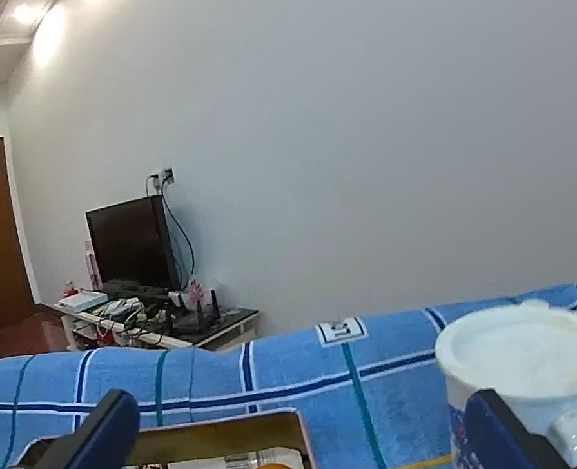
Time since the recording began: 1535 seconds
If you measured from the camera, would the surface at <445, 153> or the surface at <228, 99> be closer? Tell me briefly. the surface at <445, 153>
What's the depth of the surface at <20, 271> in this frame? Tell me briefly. About 12 ft from the camera.
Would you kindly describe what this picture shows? A gripper reaches over a blue striped cloth holding a tray and a lidded white mug, with a television on a cluttered low stand against a plain pale wall behind.
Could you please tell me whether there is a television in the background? Yes, there is.
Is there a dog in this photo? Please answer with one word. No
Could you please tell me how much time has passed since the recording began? 1535 seconds
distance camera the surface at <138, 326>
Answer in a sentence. It's about 5 ft away.
